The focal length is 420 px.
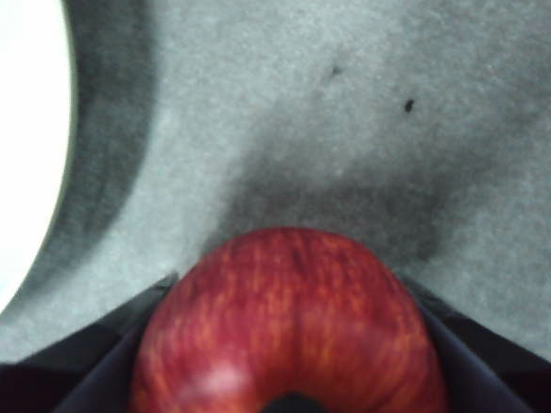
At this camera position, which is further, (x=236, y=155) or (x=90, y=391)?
(x=236, y=155)

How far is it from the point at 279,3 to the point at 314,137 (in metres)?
0.042

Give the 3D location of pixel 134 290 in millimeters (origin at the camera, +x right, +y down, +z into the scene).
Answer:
(-49, 29, 150)

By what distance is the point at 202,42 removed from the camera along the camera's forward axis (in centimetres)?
13.4

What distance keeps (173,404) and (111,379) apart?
1.8 cm

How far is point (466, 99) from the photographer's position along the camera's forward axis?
0.125m

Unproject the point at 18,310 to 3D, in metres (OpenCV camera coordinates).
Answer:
(-0.093, 0.038, 0.158)

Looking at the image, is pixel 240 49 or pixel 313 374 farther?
pixel 240 49

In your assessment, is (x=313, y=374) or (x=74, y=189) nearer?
(x=313, y=374)

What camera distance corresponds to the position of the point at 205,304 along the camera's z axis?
83 millimetres

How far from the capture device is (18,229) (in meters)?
0.143

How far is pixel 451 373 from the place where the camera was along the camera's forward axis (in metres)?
0.096

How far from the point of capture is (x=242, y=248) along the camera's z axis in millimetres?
98

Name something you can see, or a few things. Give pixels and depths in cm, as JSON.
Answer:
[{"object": "apple", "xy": [288, 332], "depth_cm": 7.7}, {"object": "green plate", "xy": [15, 138], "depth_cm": 13.9}]

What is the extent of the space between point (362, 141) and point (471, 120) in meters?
0.032

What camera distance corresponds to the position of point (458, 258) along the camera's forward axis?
0.132 meters

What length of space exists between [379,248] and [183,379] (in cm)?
7.9

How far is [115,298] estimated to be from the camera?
0.151m
